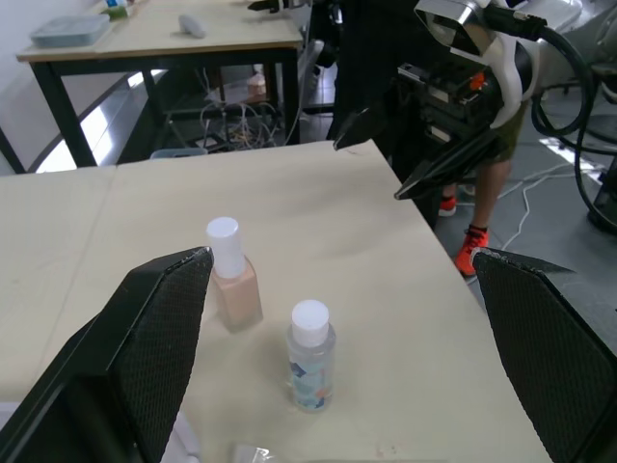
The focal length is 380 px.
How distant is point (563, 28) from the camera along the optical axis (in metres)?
0.28

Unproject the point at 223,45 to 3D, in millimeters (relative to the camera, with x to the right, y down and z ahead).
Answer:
(-216, -460, 946)

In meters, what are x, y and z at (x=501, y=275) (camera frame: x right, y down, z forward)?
(0.043, 0.010, 0.085)

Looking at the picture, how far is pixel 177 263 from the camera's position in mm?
82

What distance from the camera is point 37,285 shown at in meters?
0.38

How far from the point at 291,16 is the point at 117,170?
876 mm

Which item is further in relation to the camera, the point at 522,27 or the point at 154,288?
the point at 522,27

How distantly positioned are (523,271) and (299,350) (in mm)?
176

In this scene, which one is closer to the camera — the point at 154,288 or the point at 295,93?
the point at 154,288

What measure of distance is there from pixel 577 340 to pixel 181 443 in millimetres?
229

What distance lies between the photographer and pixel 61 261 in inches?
16.04

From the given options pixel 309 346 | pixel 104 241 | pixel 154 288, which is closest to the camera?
pixel 154 288

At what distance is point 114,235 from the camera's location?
0.44 meters

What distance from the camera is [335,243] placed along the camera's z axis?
41.7 centimetres

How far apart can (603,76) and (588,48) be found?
0.02m

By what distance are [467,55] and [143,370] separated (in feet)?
0.93

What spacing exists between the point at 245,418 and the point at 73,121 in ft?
3.54

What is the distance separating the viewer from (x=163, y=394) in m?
0.07

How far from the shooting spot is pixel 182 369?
0.261ft

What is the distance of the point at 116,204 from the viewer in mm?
486

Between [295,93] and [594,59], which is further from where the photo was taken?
[295,93]

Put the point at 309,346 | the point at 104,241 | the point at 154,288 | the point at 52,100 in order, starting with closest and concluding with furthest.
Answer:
the point at 154,288
the point at 309,346
the point at 104,241
the point at 52,100

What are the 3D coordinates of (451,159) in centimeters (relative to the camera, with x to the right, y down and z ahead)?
(10.7, -5.3, 28.5)
